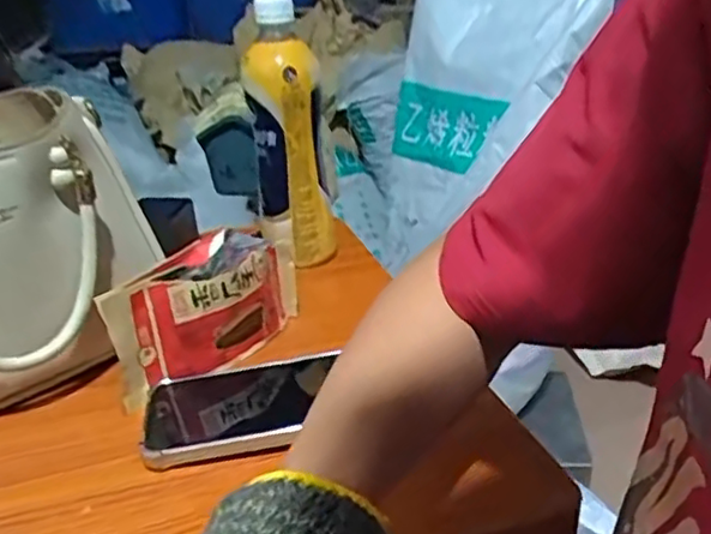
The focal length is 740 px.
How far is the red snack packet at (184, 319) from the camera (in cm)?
51.3
